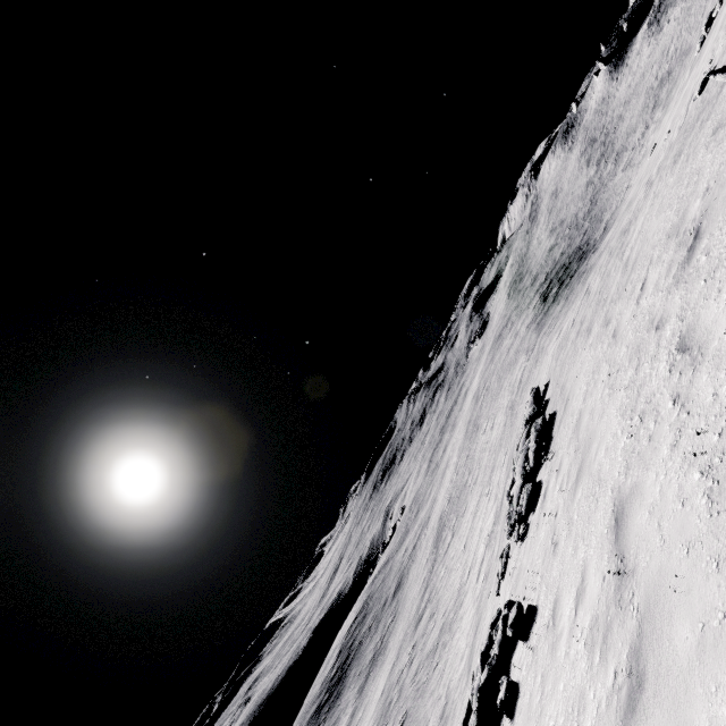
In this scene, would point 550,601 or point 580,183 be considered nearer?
point 550,601

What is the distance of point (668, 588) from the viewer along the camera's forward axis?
9.23ft

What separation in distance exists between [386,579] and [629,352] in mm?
65576

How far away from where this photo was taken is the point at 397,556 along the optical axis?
63844mm

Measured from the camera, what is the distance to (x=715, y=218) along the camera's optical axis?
5070 millimetres

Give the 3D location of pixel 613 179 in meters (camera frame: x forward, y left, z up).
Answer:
(46.59, -32.11, 23.52)

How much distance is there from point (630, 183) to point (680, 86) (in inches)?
287

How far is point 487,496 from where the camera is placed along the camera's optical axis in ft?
86.4

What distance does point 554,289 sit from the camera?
37.9 metres

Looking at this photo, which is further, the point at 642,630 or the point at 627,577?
the point at 627,577

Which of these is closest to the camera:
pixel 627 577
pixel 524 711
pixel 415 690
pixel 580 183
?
pixel 627 577

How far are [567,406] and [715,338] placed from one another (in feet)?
22.4

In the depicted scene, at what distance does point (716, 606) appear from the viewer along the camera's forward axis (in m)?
2.25

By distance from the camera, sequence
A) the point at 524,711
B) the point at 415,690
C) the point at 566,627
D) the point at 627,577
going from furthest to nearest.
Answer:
the point at 415,690, the point at 524,711, the point at 566,627, the point at 627,577

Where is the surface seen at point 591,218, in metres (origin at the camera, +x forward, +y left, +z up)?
(46.25, -29.12, 18.43)

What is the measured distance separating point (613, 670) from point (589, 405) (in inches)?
211

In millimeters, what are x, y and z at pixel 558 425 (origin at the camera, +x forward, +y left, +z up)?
(10445, -5631, -1812)

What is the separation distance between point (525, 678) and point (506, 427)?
909 inches

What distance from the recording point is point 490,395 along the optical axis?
4150 cm

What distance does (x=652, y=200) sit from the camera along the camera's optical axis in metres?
10.9

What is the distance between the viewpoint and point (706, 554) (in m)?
2.53

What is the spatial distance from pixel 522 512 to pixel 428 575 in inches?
1179

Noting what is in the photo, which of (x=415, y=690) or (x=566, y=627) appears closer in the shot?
(x=566, y=627)
